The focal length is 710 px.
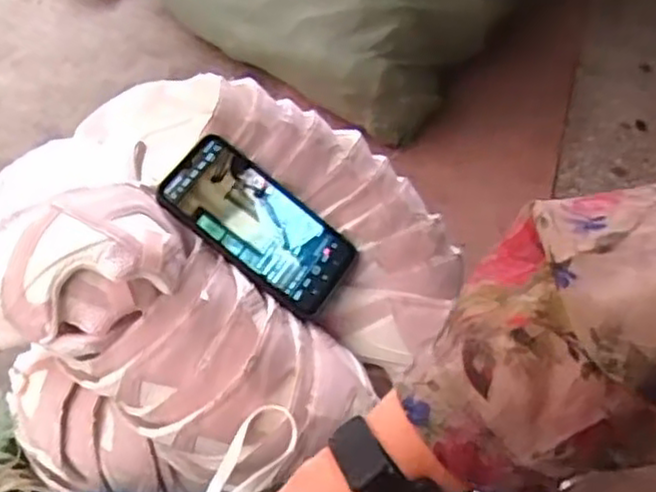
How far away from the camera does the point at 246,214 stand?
593 mm

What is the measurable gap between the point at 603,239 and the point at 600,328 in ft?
0.144

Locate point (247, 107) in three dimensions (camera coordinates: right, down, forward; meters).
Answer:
(-0.073, -0.125, 0.630)

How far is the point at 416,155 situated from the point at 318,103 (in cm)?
20.2

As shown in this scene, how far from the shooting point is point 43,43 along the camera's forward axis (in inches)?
53.34

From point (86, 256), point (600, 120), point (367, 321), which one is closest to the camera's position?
point (86, 256)

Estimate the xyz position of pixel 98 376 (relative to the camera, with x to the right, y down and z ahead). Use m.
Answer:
(-0.176, 0.099, 0.552)

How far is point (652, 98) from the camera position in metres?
1.481

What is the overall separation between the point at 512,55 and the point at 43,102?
34.14 inches

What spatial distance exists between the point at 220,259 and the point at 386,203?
159mm

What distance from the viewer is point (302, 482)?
14.18 inches

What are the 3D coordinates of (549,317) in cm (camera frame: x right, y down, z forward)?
(10.0, 3.1, 33.3)

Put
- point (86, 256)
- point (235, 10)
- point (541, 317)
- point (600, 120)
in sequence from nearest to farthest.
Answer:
point (541, 317) < point (86, 256) < point (235, 10) < point (600, 120)

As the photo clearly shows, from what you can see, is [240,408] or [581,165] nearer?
[240,408]

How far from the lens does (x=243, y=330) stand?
541 mm

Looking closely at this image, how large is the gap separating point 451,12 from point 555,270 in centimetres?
93.9

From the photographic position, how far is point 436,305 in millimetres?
628

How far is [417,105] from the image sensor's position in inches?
47.68

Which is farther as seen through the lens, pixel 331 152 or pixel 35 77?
pixel 35 77

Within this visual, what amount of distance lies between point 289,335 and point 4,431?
1.257ft

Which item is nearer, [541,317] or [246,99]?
[541,317]

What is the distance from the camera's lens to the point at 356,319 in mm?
622

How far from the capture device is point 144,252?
0.512 meters
